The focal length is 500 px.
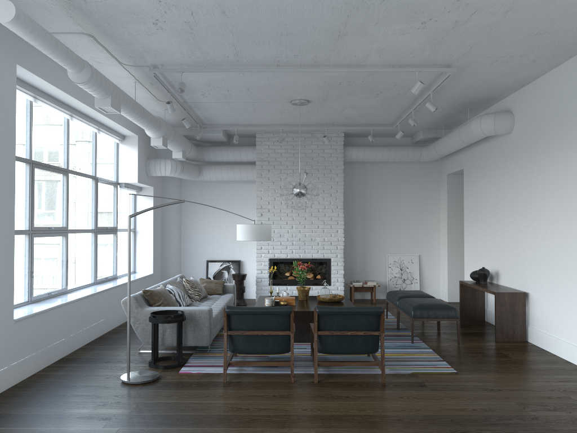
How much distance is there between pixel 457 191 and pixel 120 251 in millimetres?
29926

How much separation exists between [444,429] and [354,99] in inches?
185

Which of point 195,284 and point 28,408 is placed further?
point 195,284

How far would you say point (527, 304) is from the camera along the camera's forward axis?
20.7ft

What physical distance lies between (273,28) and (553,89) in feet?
11.0

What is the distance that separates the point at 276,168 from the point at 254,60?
13.6ft

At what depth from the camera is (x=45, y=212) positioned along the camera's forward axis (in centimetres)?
3059

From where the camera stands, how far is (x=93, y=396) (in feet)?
13.9

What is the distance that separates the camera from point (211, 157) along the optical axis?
9.57 m

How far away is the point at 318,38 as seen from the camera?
15.5 ft

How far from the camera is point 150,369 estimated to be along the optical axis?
503 centimetres

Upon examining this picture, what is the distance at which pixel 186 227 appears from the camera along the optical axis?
1001cm

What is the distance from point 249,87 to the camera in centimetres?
640

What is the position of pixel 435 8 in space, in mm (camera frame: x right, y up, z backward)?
(1206, 1705, -4104)

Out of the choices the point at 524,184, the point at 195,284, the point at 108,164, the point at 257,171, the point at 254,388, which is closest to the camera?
the point at 254,388

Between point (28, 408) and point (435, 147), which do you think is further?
point (435, 147)

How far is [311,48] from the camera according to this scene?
502cm

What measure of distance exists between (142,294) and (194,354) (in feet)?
3.02

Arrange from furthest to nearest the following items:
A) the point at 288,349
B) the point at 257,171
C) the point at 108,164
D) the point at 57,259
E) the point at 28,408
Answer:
the point at 108,164 → the point at 57,259 → the point at 257,171 → the point at 288,349 → the point at 28,408

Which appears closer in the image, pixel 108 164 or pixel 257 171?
pixel 257 171

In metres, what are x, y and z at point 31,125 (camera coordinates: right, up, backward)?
(-2.82, 1.00, -5.49)

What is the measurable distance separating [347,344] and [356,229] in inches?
213

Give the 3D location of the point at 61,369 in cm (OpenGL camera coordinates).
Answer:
(-229, -154, -504)
